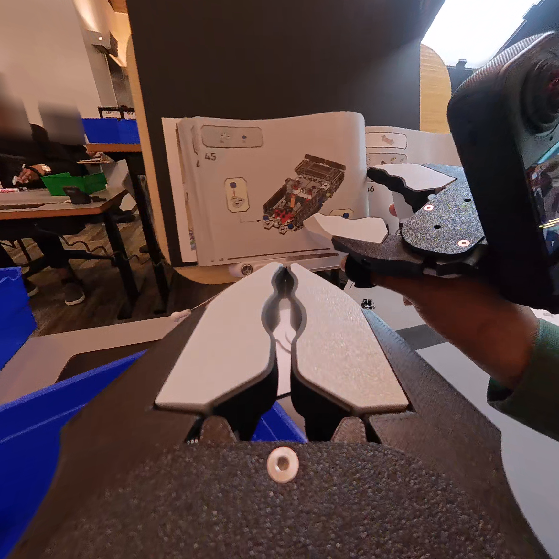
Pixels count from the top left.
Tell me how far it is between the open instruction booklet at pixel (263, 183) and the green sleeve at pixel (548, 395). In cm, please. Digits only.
24.8
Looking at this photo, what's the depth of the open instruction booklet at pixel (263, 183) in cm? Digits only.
24.1
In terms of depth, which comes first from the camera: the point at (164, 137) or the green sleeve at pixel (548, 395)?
green sleeve at pixel (548, 395)
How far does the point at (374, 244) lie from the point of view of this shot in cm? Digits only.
18.3
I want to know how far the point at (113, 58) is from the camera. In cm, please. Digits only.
418.2
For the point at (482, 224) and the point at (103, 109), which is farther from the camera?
point at (103, 109)
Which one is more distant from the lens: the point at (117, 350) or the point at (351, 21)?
point at (117, 350)
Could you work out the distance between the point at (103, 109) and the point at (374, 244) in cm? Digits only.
279.9
